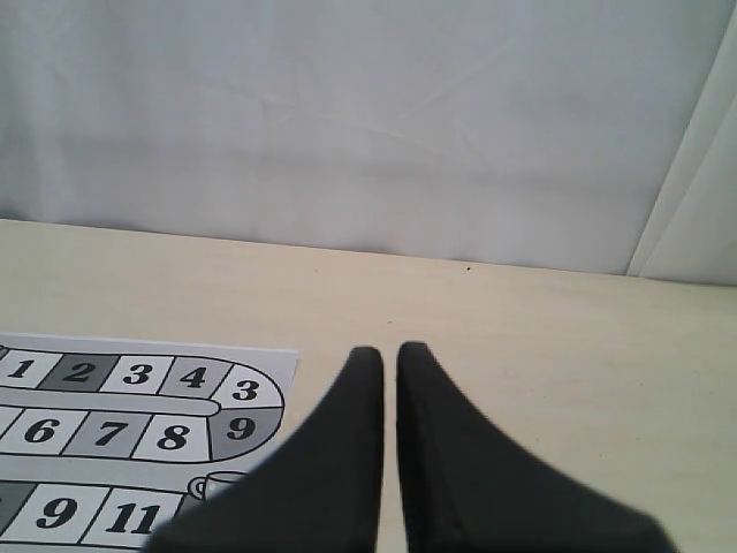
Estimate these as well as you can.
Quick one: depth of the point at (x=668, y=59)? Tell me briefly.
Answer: Estimated at 61.2 centimetres.
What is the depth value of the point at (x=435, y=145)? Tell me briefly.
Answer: Around 66.8 centimetres.
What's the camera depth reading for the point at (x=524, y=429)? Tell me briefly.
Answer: Around 44.4 centimetres.
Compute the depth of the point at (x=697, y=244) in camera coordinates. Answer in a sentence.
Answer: The camera is 69.2 centimetres from the point at (x=697, y=244).
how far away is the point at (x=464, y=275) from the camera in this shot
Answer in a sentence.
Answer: It's roughly 68.5 centimetres from the lens.
